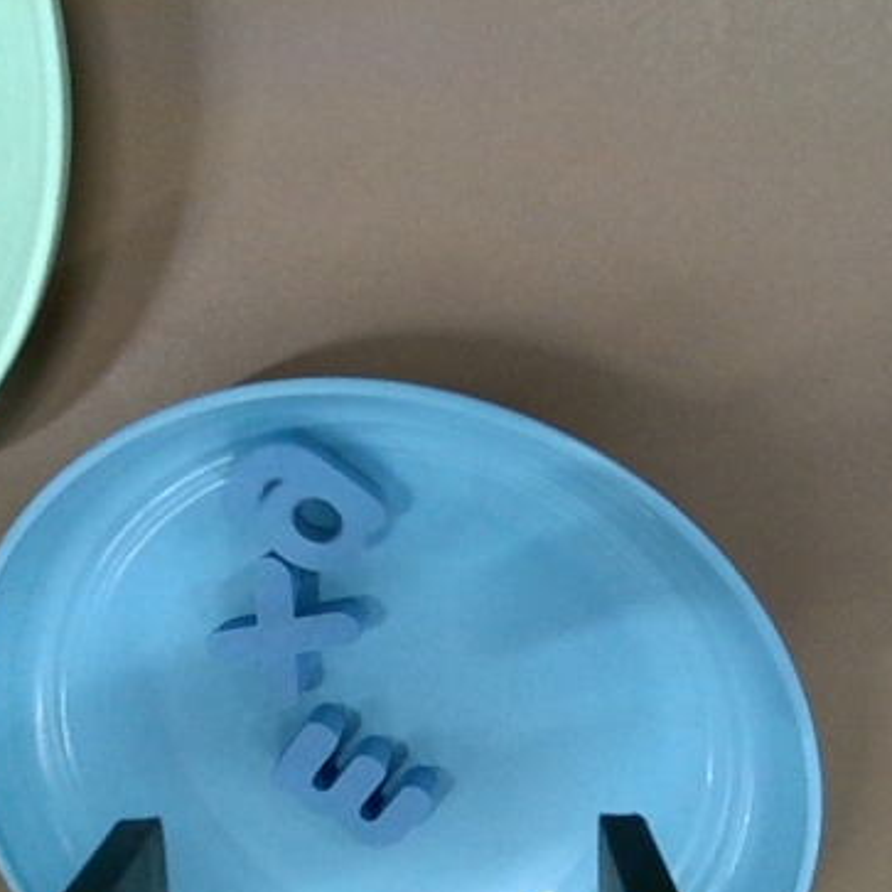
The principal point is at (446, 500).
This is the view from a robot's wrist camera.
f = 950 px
Measured from the gripper fingertips, where does the blue plus-shaped letter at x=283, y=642 sit? Use centimeters and the camera axes x right, y down, z forward, and give x, y, z.
Answer:
[-2.7, -2.6, 6.0]
